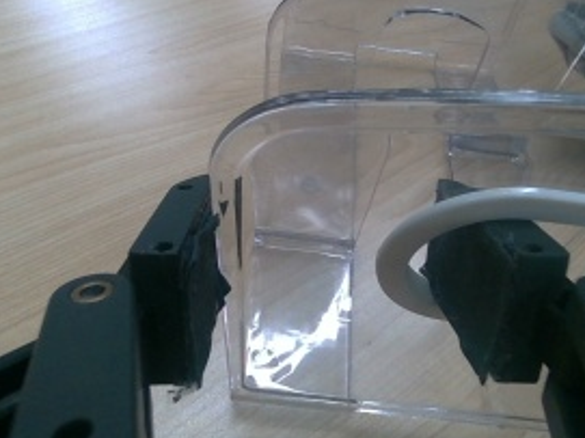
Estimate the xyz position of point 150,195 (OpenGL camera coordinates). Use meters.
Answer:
(-0.072, 0.012, -0.239)

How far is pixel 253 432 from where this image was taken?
17.4cm

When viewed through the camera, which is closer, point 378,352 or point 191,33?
point 378,352

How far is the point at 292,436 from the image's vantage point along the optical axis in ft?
0.57

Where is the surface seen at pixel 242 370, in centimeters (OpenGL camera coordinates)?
(-2.0, -6.1, -18.8)

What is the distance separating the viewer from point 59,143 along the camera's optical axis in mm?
258

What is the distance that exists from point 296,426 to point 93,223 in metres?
0.13

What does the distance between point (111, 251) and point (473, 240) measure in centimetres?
17.5

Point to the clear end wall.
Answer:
(359, 178)

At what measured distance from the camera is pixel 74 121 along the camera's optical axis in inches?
10.58

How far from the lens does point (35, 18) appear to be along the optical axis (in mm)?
330

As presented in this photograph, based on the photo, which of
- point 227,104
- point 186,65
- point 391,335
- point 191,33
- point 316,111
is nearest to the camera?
point 316,111

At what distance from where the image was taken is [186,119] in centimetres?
27.5

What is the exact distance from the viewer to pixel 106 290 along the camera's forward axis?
2.98 inches

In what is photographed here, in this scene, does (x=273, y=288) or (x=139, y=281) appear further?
(x=273, y=288)

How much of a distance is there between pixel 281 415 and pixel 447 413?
65mm

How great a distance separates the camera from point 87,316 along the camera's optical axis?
0.07m

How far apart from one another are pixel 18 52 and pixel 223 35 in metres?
0.13
